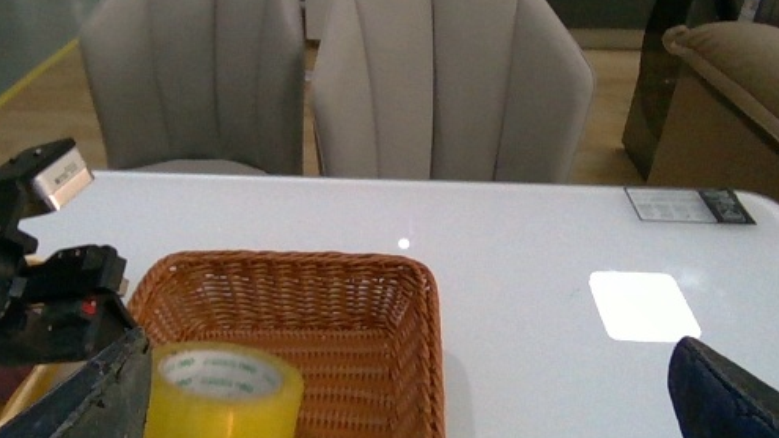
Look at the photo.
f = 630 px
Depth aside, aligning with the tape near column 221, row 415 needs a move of 8.3 cm to the left and 19.4 cm down.
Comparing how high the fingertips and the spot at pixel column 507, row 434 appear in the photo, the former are higher.
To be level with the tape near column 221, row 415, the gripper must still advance 16.1 cm.
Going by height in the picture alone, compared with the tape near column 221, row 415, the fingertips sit higher.
